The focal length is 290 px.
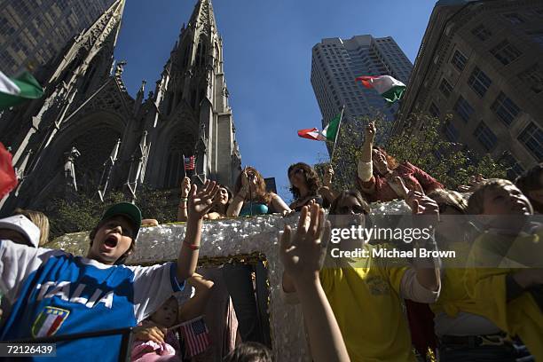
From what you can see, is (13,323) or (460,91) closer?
(13,323)

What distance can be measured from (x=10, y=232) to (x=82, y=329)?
1076 millimetres

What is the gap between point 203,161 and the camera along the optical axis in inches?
853

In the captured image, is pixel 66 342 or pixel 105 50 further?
pixel 105 50

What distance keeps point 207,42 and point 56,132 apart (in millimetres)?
21660

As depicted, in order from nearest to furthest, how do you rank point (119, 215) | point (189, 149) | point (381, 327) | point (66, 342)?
point (66, 342)
point (381, 327)
point (119, 215)
point (189, 149)

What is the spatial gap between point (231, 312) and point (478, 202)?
2.66 m

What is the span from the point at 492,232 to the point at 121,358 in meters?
2.29

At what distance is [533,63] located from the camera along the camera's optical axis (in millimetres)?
17969

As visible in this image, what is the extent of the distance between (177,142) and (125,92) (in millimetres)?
11912

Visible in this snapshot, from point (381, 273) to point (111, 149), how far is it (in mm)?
32301

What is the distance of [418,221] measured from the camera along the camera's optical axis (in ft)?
6.75

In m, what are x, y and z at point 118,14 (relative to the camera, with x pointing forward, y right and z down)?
(57.00, -30.21, -32.84)

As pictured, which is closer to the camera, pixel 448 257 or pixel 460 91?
pixel 448 257

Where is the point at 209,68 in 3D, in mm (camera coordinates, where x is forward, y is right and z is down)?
(32906, -7028, -12791)

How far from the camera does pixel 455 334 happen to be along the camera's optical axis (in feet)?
6.68

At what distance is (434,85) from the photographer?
967 inches

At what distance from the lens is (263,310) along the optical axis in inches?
144

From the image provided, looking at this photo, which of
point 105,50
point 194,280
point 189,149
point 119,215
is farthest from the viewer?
point 105,50

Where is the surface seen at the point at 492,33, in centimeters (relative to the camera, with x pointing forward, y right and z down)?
(2031, 1557, -1039)

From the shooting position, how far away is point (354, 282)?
239 cm

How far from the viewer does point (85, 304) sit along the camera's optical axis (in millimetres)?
1893

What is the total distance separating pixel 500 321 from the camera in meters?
1.71
